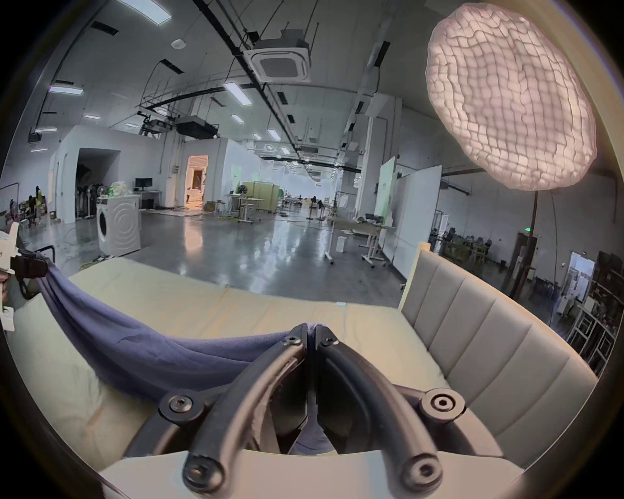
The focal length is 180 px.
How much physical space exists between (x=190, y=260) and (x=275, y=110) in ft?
19.29

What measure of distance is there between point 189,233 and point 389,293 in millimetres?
4015

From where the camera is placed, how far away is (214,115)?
5.32 meters

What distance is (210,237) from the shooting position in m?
3.44

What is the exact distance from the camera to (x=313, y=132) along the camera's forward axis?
692.1 cm

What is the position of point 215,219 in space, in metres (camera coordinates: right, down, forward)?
(-3.013, -0.941, 5.190)

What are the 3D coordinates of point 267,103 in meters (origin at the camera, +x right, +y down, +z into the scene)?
(-1.243, -4.101, 4.024)

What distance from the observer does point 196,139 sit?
5668mm

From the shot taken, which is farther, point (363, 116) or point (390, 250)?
point (363, 116)

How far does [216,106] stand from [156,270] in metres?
7.55

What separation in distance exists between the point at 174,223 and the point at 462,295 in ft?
18.67

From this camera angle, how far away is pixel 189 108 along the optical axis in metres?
4.80

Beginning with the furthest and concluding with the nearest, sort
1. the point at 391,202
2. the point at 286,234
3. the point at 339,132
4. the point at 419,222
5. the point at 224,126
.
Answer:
the point at 339,132 > the point at 224,126 > the point at 286,234 > the point at 391,202 > the point at 419,222

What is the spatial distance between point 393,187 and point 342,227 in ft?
4.93

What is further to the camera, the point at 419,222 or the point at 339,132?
the point at 339,132

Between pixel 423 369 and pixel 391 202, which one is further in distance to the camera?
pixel 391 202

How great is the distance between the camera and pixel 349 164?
673.2 cm

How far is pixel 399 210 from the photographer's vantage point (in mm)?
3361

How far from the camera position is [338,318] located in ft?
2.62

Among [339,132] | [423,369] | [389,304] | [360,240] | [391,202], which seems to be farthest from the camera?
[339,132]

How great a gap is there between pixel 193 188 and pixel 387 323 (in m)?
8.07

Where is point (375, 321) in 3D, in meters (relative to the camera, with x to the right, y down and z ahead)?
(0.299, 0.339, 0.795)

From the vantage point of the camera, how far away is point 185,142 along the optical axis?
220.22 inches
